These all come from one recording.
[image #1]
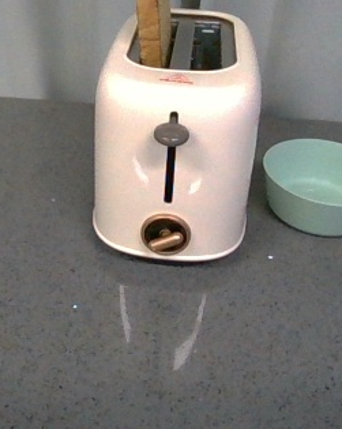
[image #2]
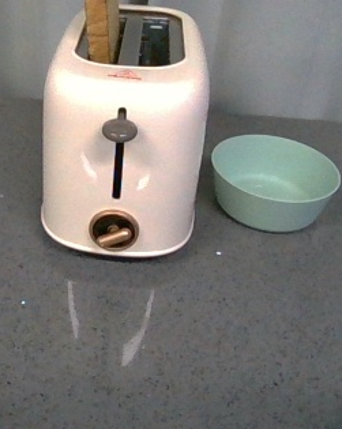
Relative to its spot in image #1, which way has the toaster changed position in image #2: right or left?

Left.

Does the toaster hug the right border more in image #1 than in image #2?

Yes.

